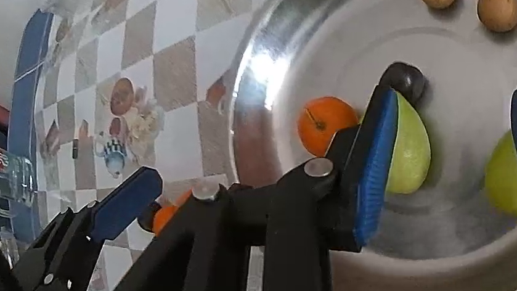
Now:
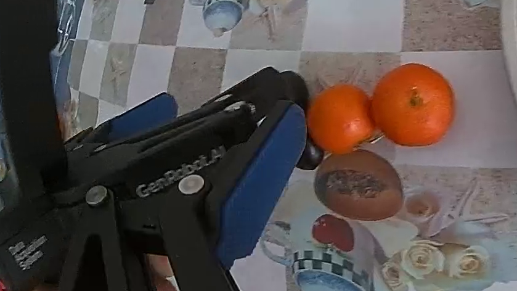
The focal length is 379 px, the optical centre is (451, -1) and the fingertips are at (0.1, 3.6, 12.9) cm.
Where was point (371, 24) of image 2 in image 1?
[186, 159]
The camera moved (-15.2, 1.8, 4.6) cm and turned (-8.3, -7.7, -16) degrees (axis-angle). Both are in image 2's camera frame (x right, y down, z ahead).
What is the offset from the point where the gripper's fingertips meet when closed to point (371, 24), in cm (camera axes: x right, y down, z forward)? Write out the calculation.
In image 1: (186, 159)
Lens distortion: too large to triangulate
Estimated depth ~ 21.9 cm
Right of the camera = (x - centre x) * depth / focal length = (371 - 451) * 21.9 / 379 = -4.6 cm
Down from the camera = (y - centre y) * depth / focal length = (24 - (-1)) * 21.9 / 379 = 1.4 cm
Offset = (right, down, depth) - fingertips = (-4.6, 1.4, 21.9) - (0.1, 3.6, 12.9) = (-4.7, -2.2, 9.0) cm
Would closing now pinch that exact spot? no
